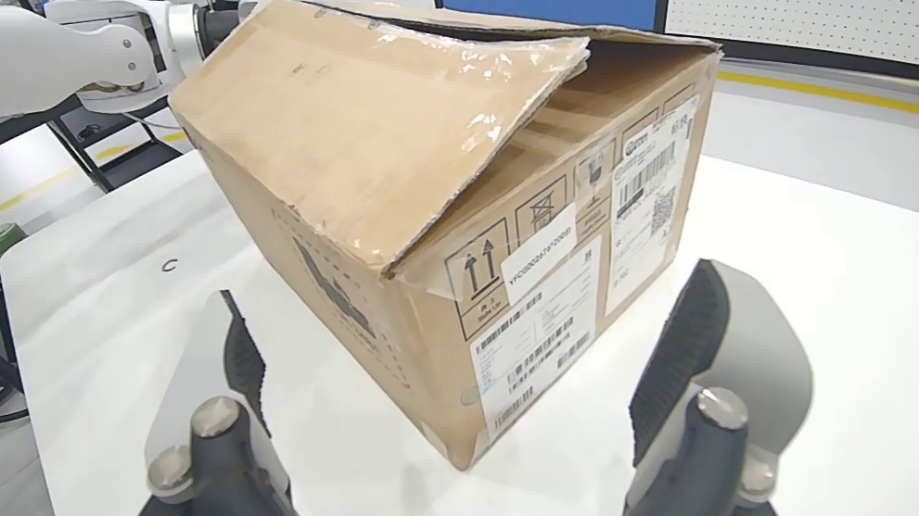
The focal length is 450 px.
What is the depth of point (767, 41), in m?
1.98
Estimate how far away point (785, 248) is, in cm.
34.5
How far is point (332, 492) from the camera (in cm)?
26.3
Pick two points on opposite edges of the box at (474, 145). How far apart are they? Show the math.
Actual size ≈ 26.8 cm
Edge pixels: (337, 8), (630, 301)
Size in the image = √((630 − 337)² + (301 − 8)²) = 414 px
